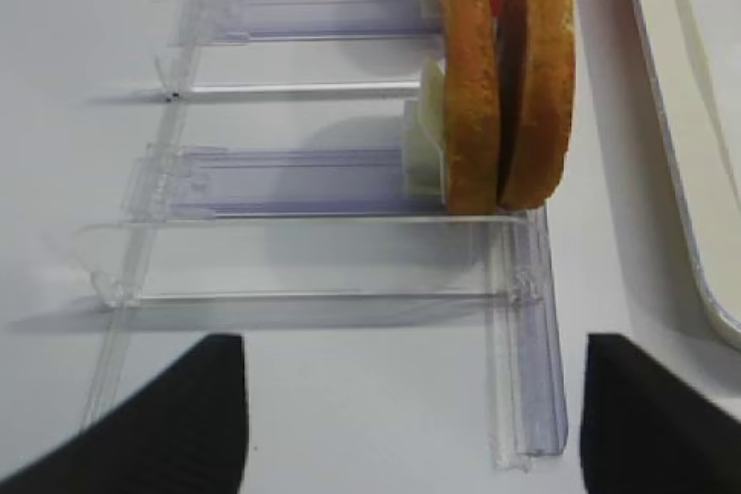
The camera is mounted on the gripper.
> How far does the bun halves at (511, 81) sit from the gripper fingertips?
17.7 centimetres.
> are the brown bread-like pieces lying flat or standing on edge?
standing on edge
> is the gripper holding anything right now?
no, it isn't holding anything.
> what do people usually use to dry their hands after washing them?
a towel
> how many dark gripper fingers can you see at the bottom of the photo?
there are two dark gripper fingers.
